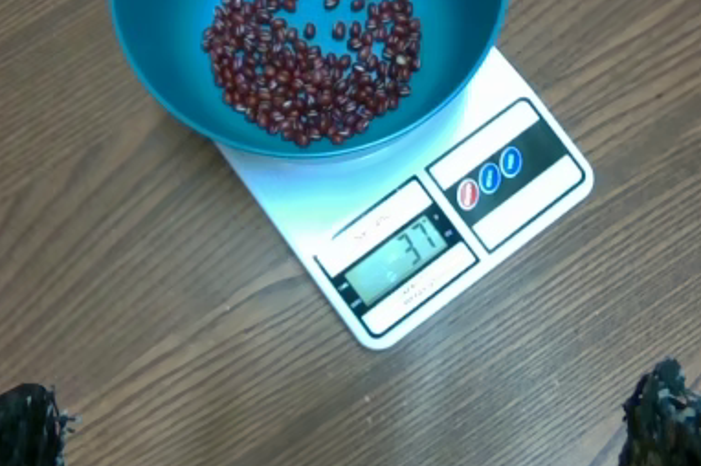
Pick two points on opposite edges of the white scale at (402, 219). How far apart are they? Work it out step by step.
Real size ~ 15.2 cm
Edge pixels: (296, 253), (528, 85)
Size in pixels = sqrt((528 - 296)**2 + (253 - 85)**2) = 286 px
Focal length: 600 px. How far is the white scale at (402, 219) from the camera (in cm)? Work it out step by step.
Depth = focal length * real size / size in pixels = 600 * 15.2 / 286 = 31.9 cm
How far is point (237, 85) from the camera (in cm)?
29.8
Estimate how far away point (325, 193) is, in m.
0.309
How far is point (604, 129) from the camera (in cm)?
33.5
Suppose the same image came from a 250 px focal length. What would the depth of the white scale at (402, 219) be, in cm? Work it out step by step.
Depth = focal length * real size / size in pixels = 250 * 15.2 / 286 = 13.3 cm
